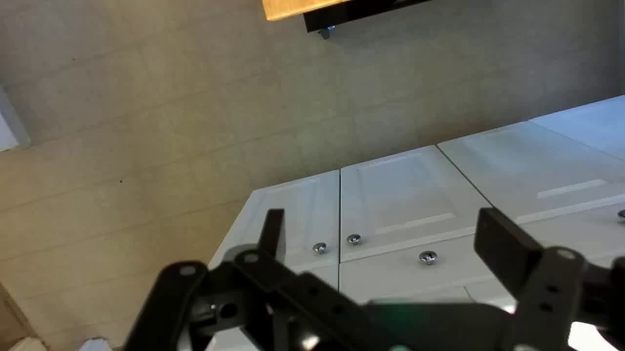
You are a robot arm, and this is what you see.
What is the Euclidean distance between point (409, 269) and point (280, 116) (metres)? roughly 0.89 m
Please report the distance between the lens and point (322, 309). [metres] Estimated at 0.08 m.
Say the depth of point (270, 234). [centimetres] Its depth is about 13 cm.
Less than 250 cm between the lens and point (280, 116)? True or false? True
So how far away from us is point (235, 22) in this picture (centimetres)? I'd say 127 cm.
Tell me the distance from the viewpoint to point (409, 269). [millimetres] Somewhere near 646 mm.
